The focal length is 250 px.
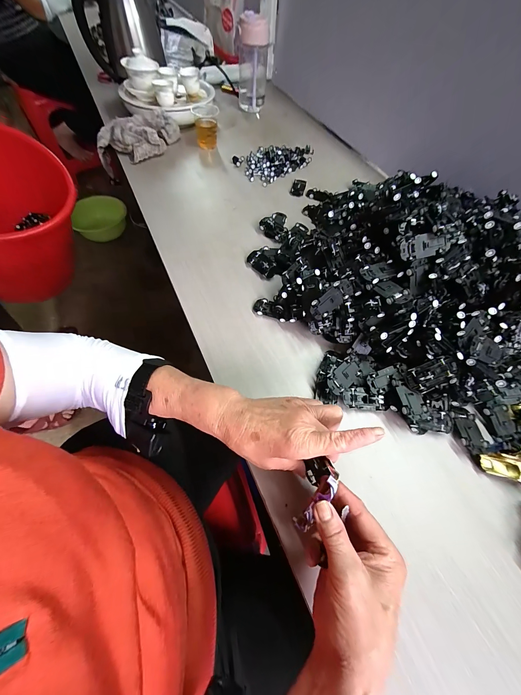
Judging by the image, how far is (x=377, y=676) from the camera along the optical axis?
6.84 inches

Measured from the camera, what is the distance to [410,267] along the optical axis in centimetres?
34.7

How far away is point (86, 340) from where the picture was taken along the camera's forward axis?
30.1 centimetres

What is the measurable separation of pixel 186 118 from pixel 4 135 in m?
0.412

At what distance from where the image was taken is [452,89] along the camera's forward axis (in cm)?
116.1

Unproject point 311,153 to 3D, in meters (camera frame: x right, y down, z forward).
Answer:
(0.138, -0.526, 0.692)

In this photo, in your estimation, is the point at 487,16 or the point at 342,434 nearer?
the point at 342,434

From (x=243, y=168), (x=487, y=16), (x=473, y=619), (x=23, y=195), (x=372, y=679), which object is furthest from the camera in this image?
(x=487, y=16)

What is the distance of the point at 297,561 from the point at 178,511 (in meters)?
0.150

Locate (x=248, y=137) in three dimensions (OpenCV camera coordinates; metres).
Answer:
(-0.037, -0.632, 0.769)

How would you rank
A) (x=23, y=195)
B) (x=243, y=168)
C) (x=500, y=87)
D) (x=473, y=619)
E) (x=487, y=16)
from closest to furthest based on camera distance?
1. (x=473, y=619)
2. (x=243, y=168)
3. (x=23, y=195)
4. (x=487, y=16)
5. (x=500, y=87)

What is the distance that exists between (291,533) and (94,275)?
4.954 ft

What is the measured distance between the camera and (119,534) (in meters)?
0.201

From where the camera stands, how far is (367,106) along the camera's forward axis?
3.988ft

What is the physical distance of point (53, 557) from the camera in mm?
155

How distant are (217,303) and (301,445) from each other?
27.0cm

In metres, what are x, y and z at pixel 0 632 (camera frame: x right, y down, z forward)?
(-0.130, 0.142, 0.127)

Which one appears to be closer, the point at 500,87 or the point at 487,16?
the point at 487,16

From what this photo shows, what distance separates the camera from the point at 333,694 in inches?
7.02

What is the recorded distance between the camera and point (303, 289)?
0.384m

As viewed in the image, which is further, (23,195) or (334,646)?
(23,195)

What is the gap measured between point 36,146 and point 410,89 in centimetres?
150.8

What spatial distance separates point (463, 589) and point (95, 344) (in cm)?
48.4
